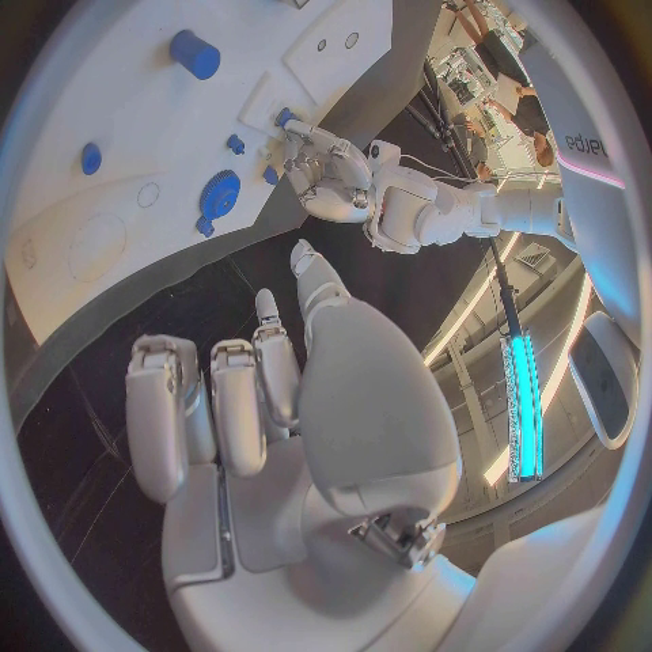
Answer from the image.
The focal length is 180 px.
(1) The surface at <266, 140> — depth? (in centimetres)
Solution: 20 cm
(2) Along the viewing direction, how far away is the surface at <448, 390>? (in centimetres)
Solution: 234 cm
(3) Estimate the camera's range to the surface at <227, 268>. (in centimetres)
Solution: 81 cm
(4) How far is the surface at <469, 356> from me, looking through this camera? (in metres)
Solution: 2.36 m
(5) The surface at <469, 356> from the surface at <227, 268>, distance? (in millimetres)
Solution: 3314 mm
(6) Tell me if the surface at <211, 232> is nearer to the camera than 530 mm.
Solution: Yes
